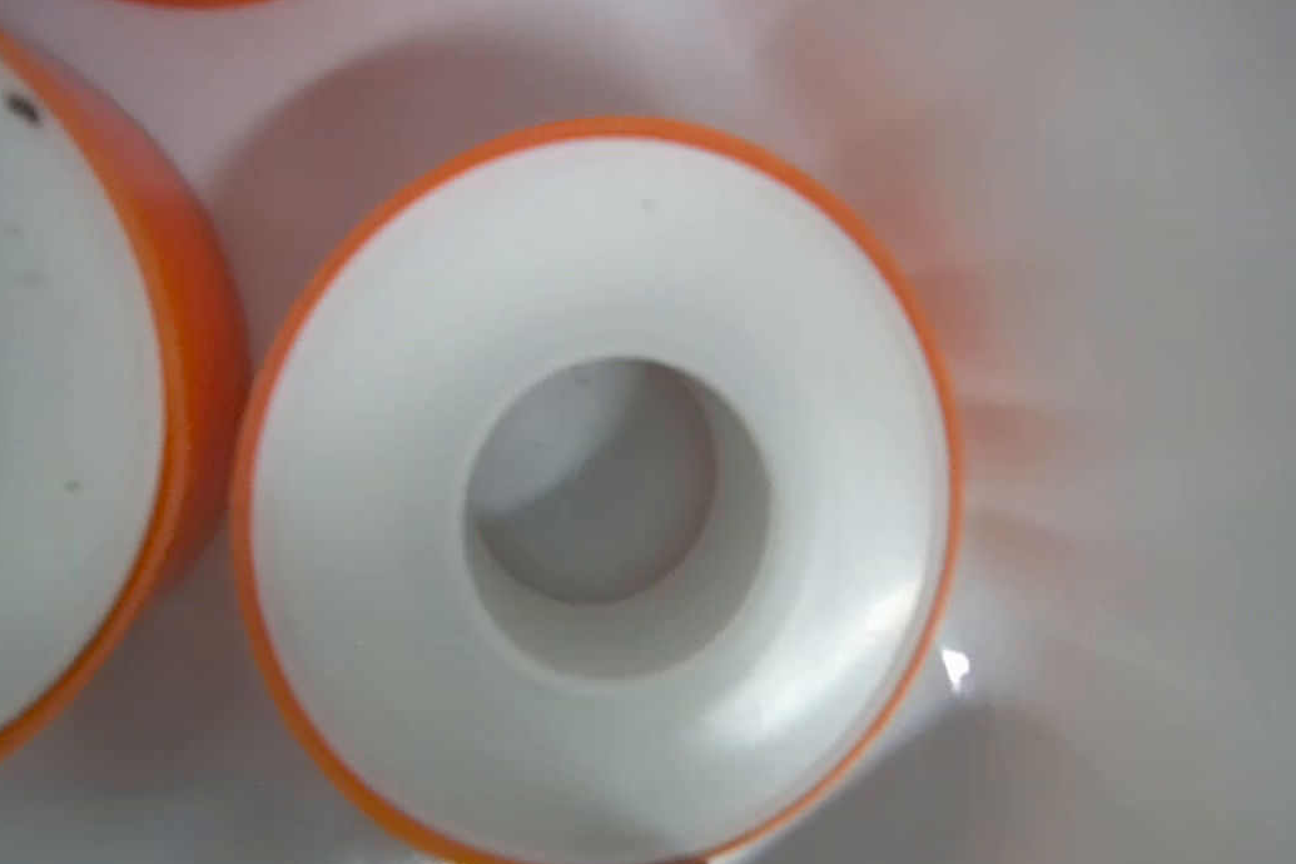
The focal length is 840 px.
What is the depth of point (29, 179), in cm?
6.7
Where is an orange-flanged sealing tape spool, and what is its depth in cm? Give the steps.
Position in the image: (368, 567)
Endpoints: (234, 541), (956, 462)
Size in pixels = √((956 - 234)² + (541 - 462)²) = 726 px
Actual size ≈ 6.7 cm
Distance = focal length · actual size / size in pixels = 840 · 6.7 / 726 = 7.8 cm
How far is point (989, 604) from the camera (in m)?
0.112
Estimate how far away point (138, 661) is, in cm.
9.8
